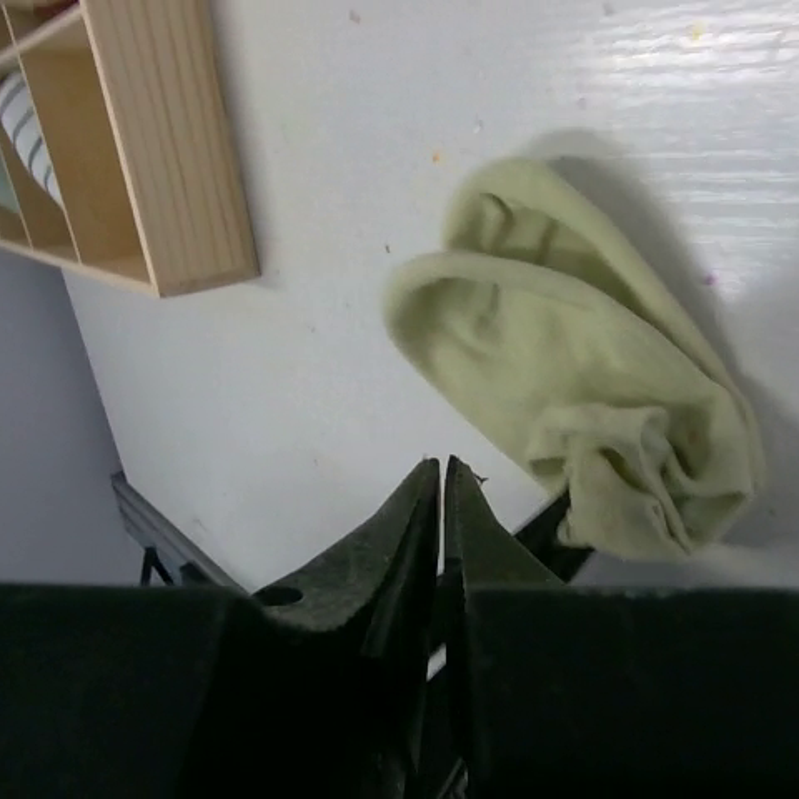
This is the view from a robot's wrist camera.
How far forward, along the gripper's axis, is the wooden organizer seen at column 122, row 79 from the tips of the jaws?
17.8 cm
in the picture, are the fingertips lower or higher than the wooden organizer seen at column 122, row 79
Lower
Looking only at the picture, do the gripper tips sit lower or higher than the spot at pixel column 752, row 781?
Higher
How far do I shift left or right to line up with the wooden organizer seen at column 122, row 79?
Left 13.2 cm
